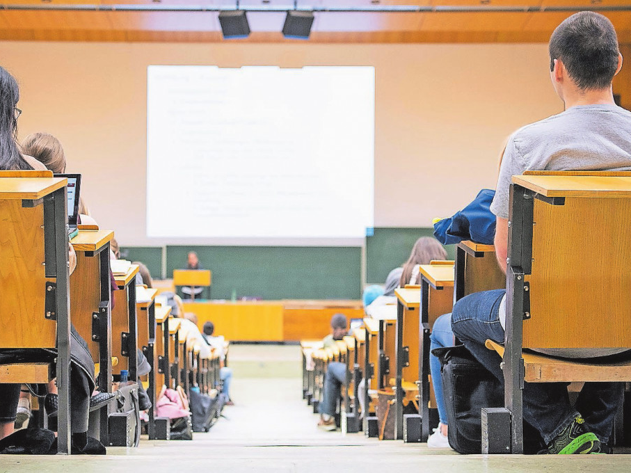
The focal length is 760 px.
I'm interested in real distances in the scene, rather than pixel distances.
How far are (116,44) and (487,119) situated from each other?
516 cm

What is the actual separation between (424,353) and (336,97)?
24.9 feet

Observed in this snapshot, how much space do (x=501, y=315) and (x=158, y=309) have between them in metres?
2.27

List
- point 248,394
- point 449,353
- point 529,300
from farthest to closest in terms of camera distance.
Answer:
point 248,394 → point 449,353 → point 529,300

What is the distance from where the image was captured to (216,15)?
30.9 feet

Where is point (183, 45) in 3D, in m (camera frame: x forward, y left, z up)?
(10.18, 1.78, 2.57)

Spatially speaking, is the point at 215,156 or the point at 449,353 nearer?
the point at 449,353

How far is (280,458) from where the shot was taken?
1.67 metres

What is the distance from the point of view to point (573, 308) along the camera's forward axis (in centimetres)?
183

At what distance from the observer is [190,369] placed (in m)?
5.66

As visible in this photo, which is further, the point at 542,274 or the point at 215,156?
the point at 215,156

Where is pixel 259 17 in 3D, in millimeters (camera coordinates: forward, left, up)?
(9360, 696, 2701)

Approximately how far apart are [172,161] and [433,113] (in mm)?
3602

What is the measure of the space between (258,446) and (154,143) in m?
7.91

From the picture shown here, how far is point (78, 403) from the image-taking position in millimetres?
2175

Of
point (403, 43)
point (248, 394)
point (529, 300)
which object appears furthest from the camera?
point (403, 43)

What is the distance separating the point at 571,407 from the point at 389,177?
341 inches

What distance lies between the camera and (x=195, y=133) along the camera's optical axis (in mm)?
9776

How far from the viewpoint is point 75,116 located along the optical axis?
10365 millimetres

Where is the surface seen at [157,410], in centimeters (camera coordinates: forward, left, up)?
(390, 82, -90)

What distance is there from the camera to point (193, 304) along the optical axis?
32.3 feet

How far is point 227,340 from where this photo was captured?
32.5ft

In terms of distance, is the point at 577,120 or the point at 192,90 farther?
the point at 192,90
